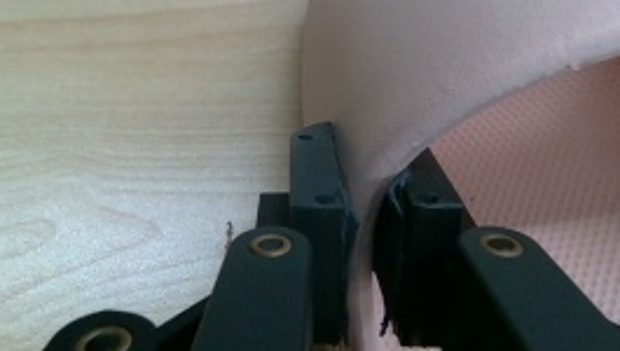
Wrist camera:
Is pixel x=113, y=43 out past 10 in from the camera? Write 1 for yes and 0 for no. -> 0
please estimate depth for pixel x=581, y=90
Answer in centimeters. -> 18 cm.
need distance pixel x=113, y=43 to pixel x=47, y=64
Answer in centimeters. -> 2 cm.
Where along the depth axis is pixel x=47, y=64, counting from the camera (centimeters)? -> 14 cm.
